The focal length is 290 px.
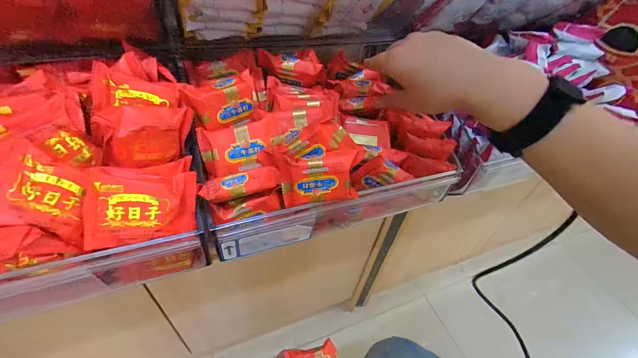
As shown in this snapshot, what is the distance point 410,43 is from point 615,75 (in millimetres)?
398

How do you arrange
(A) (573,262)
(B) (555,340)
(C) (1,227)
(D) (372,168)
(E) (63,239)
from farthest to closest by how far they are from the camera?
1. (B) (555,340)
2. (A) (573,262)
3. (D) (372,168)
4. (E) (63,239)
5. (C) (1,227)

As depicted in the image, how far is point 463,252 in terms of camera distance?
88.7 centimetres

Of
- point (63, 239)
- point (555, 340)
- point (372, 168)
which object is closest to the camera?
point (63, 239)

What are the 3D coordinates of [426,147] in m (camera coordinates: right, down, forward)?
(0.125, -0.037, 0.336)

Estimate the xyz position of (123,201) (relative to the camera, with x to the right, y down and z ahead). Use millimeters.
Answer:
(-153, 18, 226)

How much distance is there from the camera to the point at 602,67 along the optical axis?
0.440 m

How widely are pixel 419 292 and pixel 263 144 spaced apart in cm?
79.8

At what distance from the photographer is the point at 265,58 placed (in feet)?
1.109

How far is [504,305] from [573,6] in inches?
25.75

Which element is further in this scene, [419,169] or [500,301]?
[500,301]

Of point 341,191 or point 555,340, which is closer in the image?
point 341,191

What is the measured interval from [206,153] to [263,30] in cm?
15.9

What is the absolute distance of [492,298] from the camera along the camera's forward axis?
75.7 centimetres

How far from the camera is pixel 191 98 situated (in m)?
0.269

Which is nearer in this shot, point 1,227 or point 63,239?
point 1,227

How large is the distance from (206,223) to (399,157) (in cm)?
21.3

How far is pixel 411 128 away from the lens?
345mm

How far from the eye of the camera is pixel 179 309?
0.521 m

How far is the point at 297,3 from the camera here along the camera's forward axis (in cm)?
30.3

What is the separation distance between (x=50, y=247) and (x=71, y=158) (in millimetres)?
70

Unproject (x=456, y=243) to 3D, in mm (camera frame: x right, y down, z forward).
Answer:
(431, 204, 902)

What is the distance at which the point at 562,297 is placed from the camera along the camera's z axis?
0.577m
